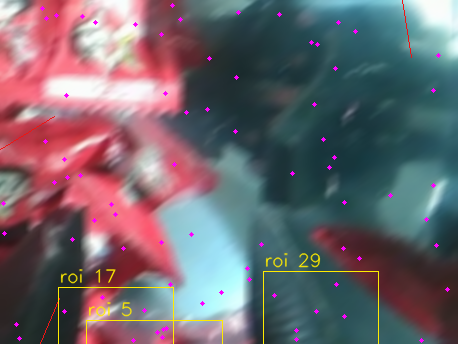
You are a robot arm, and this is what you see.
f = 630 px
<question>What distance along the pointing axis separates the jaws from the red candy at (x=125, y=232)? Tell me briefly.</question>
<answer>10 millimetres along the approach axis.</answer>
